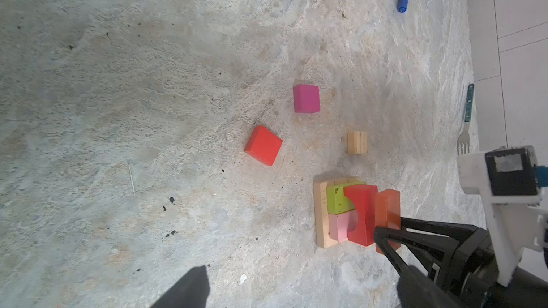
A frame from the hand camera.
Tell me the along-axis distance from the gripper's tips to the red cube at (x=264, y=144). A rough figure will do. Answer: approximately 164 millimeters
Q: lateral offset of the red cube at (x=264, y=144) from the end effector's fingertips. A rough figure will do. Answer: left: 39 millimeters
Still short of the pink brick at (x=307, y=99) after the jaws advance 400 millimeters straight ahead? (Y/N) Answer: N
How far forward, along the gripper's axis, is the lime-green brick at (x=341, y=204) from the tips of the jaws? A rough figure will do. Answer: approximately 168 millimeters
